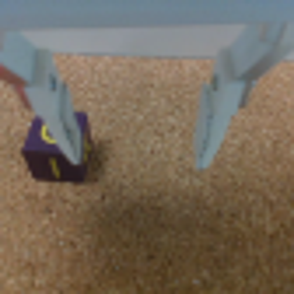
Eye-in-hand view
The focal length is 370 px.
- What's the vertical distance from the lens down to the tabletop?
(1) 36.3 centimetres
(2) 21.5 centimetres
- (2)
